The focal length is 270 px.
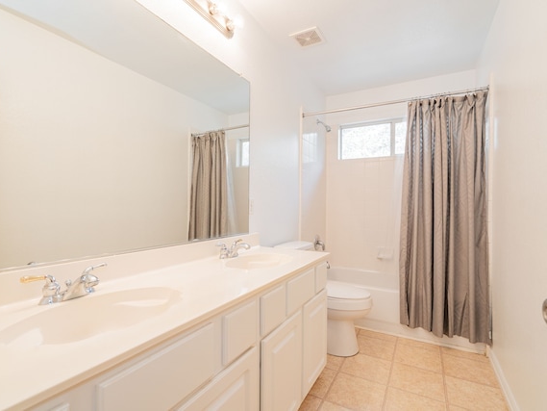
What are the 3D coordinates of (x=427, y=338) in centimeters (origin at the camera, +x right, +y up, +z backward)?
(130, -112, -228)

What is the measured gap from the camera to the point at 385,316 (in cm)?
244

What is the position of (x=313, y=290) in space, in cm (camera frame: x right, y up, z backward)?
(23, -48, -152)

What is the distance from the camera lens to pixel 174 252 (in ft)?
4.27

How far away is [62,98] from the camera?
917 millimetres

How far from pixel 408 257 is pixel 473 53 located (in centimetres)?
185

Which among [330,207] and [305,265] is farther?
[330,207]

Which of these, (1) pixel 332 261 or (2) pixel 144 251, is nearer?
(2) pixel 144 251

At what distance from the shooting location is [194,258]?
1.42 metres

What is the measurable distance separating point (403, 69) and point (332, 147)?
102 cm

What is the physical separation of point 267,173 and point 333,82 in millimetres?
1499

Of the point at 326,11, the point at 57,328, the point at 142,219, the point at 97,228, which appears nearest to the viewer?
the point at 57,328

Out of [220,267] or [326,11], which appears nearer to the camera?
[220,267]

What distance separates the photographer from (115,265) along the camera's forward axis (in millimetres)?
1036

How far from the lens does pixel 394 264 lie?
104 inches

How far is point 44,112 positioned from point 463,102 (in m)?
2.70

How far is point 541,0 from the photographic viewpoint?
114 centimetres

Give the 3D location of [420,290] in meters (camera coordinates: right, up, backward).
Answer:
(1.24, -0.71, -2.27)

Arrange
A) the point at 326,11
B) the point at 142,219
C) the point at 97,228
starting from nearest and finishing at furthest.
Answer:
the point at 97,228 → the point at 142,219 → the point at 326,11

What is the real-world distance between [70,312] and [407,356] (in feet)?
7.30

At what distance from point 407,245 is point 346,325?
2.87 ft

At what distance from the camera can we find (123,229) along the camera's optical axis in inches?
43.5

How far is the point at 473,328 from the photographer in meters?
2.05
